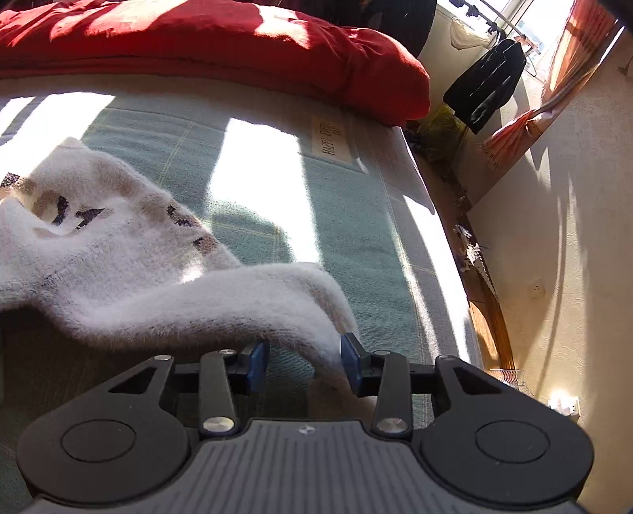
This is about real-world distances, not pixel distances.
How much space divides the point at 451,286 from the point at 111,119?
627 mm

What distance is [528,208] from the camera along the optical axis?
1.139 m

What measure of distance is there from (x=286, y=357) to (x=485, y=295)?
136.7 cm

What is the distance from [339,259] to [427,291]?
144 mm

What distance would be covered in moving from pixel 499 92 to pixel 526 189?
23.96 inches

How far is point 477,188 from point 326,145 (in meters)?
1.467

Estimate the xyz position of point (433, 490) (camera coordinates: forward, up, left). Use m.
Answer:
(0.038, -0.039, -0.023)

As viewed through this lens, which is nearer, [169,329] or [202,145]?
[169,329]

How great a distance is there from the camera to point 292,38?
487 millimetres

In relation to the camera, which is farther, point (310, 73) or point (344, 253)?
point (310, 73)

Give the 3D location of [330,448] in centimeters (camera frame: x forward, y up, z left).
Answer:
(5.1, -3.5, -0.5)

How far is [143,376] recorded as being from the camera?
0.252ft

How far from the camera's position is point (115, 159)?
266mm

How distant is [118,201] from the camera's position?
241mm

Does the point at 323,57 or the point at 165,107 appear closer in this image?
the point at 165,107

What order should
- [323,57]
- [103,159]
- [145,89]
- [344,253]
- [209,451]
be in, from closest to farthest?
[209,451] < [103,159] < [344,253] < [145,89] < [323,57]

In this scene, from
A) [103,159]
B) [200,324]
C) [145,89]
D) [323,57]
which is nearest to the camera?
[200,324]

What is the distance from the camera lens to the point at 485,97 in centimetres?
126.5

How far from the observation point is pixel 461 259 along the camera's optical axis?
4.284 feet

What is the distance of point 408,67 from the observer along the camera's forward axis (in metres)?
0.541

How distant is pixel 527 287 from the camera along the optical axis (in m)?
1.084

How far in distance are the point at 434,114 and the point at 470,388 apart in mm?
2372

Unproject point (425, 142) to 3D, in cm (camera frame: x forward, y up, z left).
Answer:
(191.3, 95.9, -89.1)
